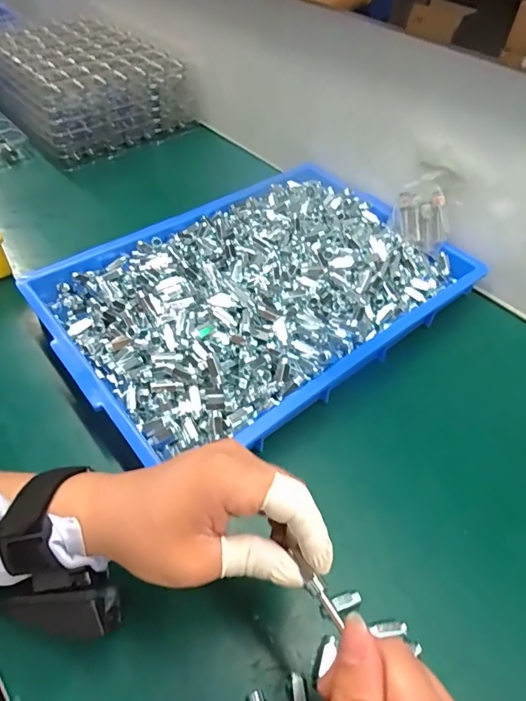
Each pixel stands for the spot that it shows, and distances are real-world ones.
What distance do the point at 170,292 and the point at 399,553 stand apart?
0.295 meters

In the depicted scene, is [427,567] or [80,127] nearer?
[427,567]

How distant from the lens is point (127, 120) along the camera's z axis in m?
0.694

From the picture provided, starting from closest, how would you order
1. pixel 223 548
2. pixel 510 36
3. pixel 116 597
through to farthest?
pixel 223 548 → pixel 116 597 → pixel 510 36

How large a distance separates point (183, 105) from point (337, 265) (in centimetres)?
48.6

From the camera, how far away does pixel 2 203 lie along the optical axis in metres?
0.631

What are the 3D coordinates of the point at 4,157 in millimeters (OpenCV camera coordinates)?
(-399, -298, 677)

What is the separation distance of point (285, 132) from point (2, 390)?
1.943 ft

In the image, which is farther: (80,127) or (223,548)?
(80,127)

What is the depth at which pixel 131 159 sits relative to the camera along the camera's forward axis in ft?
2.378

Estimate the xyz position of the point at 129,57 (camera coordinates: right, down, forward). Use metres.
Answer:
(-0.213, -0.465, 0.699)

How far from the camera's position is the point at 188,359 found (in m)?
0.391

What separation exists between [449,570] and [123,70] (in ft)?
2.499

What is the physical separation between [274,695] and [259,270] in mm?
338

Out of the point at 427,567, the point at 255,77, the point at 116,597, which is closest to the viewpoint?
the point at 116,597

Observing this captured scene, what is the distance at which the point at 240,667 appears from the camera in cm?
30.0

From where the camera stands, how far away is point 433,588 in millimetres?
334

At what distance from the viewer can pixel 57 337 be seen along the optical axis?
408 millimetres

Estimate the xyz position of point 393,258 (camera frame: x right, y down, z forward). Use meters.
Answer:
(0.144, -0.103, 0.502)

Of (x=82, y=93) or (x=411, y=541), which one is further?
(x=82, y=93)

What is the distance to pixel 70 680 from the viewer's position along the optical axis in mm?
290

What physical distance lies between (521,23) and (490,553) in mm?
1970

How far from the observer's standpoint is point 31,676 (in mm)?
287
